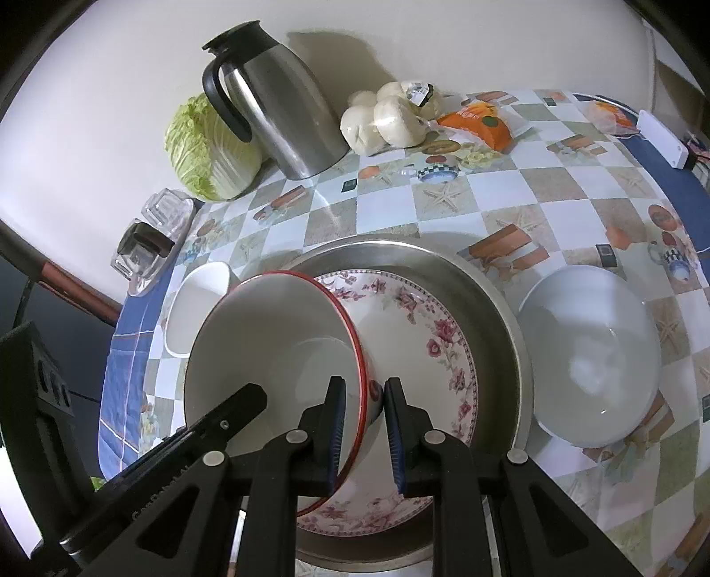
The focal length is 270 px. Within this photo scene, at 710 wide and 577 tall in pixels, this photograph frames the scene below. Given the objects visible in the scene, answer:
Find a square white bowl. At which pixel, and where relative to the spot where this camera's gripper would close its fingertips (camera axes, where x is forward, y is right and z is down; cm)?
(195, 306), offset (17.0, -20.8, -4.5)

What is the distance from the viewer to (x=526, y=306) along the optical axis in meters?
0.145

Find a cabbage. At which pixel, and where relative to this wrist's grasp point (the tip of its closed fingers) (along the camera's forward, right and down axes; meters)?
(208, 151), offset (0.202, -0.244, -0.297)

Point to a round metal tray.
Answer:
(501, 319)

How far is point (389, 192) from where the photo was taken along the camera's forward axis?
0.982ft

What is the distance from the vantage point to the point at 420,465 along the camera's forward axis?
70 mm

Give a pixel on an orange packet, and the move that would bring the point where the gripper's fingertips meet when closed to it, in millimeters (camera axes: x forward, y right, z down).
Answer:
(488, 124), offset (120, 157, -269)

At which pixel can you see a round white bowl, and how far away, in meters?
(585,355), 0.155 meters

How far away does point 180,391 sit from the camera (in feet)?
0.987

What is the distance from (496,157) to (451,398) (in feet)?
0.959

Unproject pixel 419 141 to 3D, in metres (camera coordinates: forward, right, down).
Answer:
(0.314, 0.082, -0.234)

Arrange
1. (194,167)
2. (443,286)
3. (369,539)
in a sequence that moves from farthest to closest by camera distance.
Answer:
(194,167) → (443,286) → (369,539)

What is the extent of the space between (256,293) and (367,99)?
1.187 ft

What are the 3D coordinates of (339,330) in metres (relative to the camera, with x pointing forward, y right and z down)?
(0.153, -0.011, 0.010)

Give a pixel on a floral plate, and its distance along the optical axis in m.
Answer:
[426,337], 0.176 m

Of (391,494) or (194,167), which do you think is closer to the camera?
(391,494)

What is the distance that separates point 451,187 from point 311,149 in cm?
21.8

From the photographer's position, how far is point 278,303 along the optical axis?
14.5cm

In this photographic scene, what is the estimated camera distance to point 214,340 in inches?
5.59

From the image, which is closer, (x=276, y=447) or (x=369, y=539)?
(x=276, y=447)

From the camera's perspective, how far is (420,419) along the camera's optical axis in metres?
0.088

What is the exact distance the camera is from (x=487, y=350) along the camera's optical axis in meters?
0.141

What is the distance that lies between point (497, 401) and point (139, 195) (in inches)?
34.08
